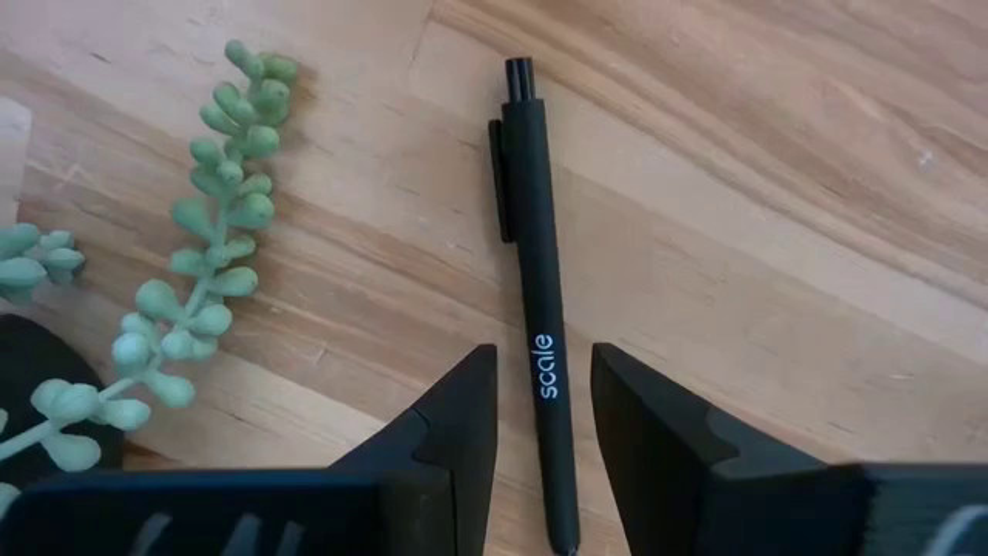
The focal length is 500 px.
To aim the TCP right at the black pen @ column 519, row 139, is that up or down in the image?
a) up
b) down
Answer: a
How far must the arm move sideways so the gripper is aligned with the black pen @ column 519, row 139?
Answer: left: 7 mm
Estimate depth: the black pen @ column 519, row 139.
a) 52 mm
b) 78 mm
c) 117 mm
d) 175 mm
Answer: c
